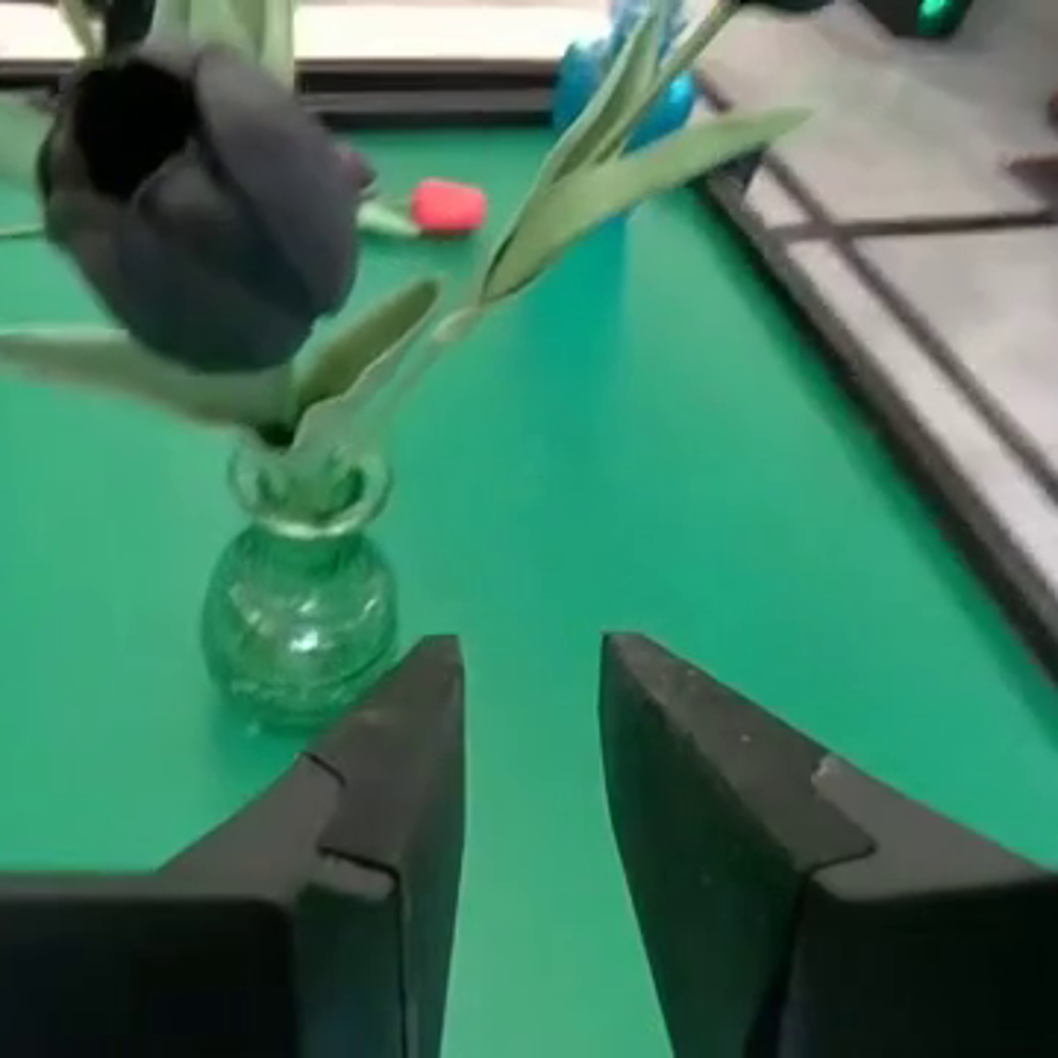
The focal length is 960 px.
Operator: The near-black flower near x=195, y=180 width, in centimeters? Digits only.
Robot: 3.5
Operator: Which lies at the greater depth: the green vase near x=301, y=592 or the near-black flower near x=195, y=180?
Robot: green vase
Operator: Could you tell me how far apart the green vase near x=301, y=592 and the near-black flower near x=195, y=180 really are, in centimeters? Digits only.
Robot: 23.5
